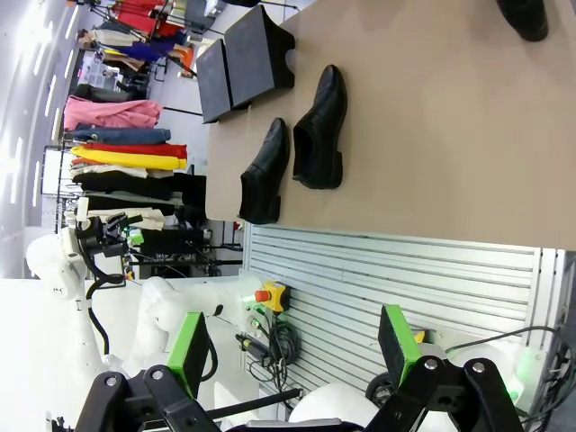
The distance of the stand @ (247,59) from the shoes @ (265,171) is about 33.1 cm.
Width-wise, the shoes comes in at 9.5 cm.
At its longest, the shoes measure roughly 26.6 cm.
